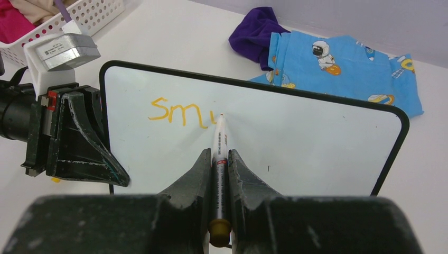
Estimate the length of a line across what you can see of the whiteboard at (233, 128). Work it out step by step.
Actual size ≈ 30.6 cm
Edges: (105, 127), (407, 130)
Apparent size = √((407 - 105)² + (130 - 127)²) = 302 px
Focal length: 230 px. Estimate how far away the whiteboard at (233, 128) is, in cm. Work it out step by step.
Depth = focal length × actual size / apparent size = 230 × 30.6 / 302 = 23.3 cm
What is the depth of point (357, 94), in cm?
42.7
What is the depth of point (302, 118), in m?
0.22
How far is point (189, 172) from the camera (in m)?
0.10
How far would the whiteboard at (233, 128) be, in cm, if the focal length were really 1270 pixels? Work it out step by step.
Depth = focal length × actual size / apparent size = 1270 × 30.6 / 302 = 128.7 cm
